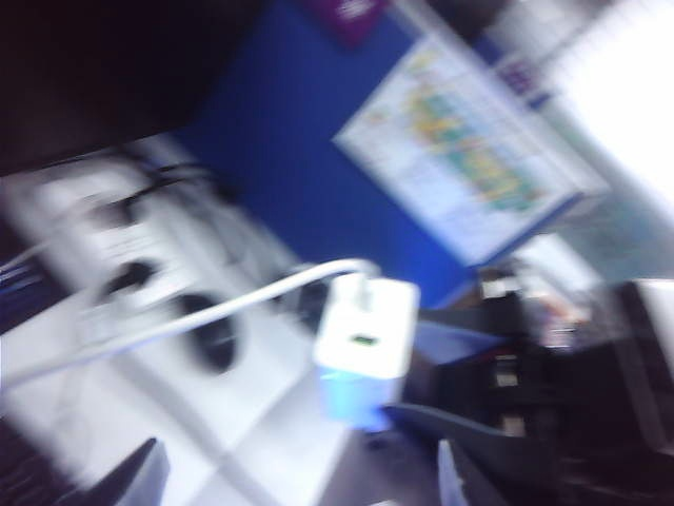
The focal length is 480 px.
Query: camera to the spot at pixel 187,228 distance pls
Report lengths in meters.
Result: About 0.687 m.
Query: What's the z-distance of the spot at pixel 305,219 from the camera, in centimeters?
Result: Maybe 83.4 cm.
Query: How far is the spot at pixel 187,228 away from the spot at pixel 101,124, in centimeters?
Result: Around 25.7 cm.
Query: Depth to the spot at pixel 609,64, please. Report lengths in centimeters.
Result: That's 161.9 cm.
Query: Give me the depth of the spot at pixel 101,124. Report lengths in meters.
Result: The camera is 0.443 m from the spot at pixel 101,124.
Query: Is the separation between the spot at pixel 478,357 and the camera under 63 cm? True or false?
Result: True
